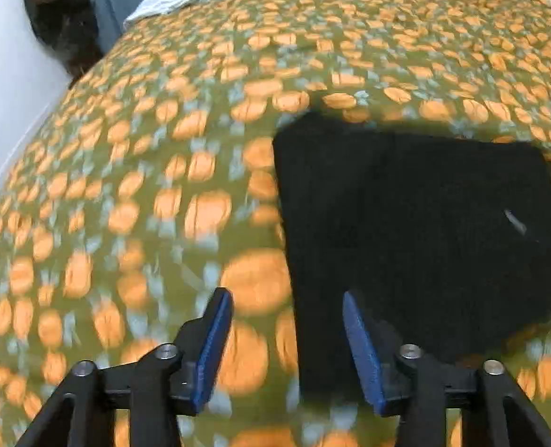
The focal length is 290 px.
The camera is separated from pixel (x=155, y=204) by 30 centimetres.
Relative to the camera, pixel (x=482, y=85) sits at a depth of 39 centimetres.
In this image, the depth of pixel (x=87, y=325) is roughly 22 centimetres.
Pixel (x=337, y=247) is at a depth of 23 centimetres.
